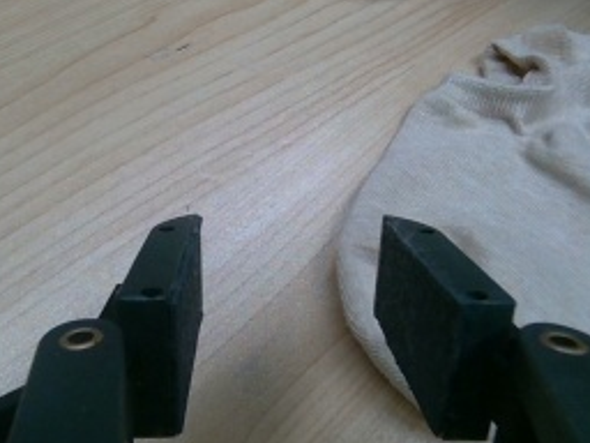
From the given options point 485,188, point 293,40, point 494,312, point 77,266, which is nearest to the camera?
point 494,312

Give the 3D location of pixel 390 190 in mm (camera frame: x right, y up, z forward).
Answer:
(30, 10, 164)

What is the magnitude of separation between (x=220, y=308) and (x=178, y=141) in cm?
6.1

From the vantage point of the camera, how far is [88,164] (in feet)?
0.509

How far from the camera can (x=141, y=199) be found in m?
0.151

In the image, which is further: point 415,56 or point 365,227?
point 415,56

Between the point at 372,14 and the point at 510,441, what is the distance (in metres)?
0.190

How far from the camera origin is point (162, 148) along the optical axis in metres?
0.163

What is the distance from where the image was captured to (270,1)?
215 mm

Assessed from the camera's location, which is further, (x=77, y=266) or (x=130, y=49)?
(x=130, y=49)

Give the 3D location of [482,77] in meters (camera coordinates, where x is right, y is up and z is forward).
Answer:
(0.074, 0.057, 0.207)

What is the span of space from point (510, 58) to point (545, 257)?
89 millimetres

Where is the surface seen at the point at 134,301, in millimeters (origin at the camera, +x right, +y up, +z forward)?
(-24, -12, 71)

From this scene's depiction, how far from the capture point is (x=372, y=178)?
0.543 feet

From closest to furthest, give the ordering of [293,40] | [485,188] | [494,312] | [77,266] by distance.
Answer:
[494,312]
[77,266]
[485,188]
[293,40]

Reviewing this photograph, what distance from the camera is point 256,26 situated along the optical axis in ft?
0.671

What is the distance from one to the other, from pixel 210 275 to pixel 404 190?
0.068 meters

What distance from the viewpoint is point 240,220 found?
6.03 inches

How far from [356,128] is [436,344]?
4.50 inches

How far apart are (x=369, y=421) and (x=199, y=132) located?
0.343 ft

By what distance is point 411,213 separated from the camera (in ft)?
0.533

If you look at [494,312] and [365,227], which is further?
[365,227]

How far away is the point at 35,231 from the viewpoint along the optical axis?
0.140 meters
